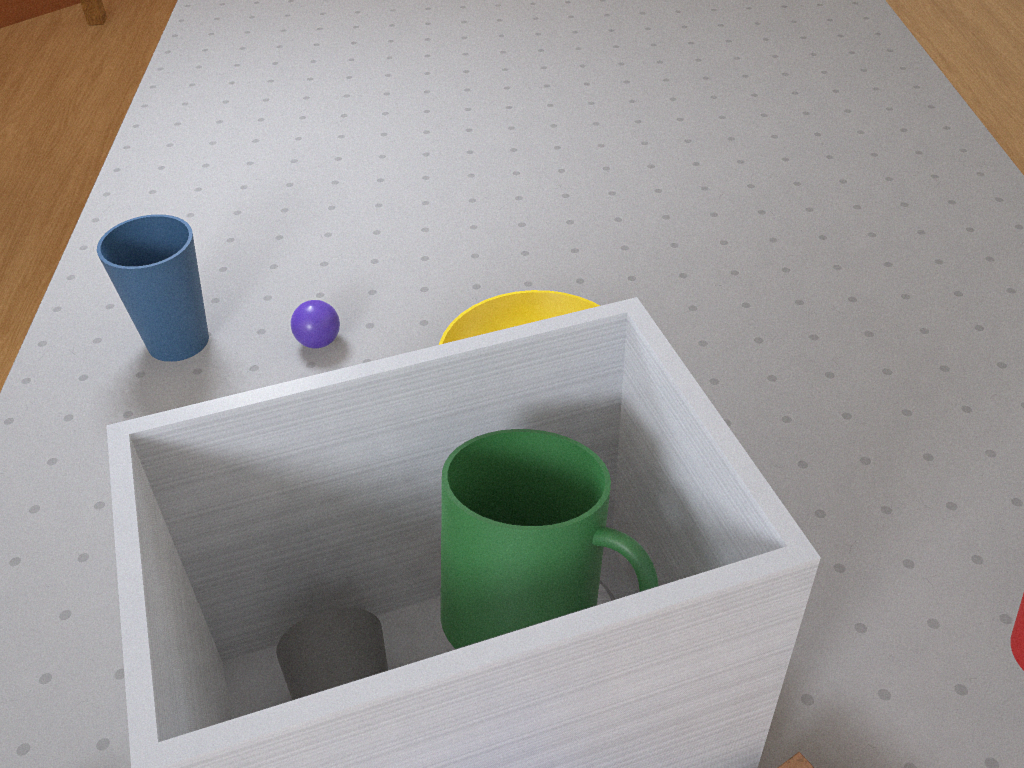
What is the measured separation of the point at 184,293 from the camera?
2.791 feet

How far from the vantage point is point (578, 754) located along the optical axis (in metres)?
0.503

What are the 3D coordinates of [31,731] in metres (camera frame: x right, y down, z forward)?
(-0.304, 0.220, 0.641)

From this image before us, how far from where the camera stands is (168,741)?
1.305 feet

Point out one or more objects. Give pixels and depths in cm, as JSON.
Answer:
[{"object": "ball", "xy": [315, 324], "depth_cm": 87.3}]

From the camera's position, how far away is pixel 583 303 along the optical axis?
89.1 centimetres

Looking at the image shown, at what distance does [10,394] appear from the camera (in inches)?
34.21

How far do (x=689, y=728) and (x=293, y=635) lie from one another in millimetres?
243

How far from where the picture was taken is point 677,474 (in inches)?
22.44

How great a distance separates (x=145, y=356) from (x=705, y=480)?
0.569m

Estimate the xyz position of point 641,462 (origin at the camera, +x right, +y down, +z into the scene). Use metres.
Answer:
(0.080, 0.048, 0.624)

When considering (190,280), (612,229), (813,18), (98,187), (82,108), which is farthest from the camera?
(82,108)

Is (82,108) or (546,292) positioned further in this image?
(82,108)

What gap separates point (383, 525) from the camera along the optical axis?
634mm

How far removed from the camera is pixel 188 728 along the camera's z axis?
0.475m

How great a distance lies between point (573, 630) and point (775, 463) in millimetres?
404

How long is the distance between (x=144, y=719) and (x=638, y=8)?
4.076ft

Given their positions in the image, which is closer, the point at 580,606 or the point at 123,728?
the point at 580,606
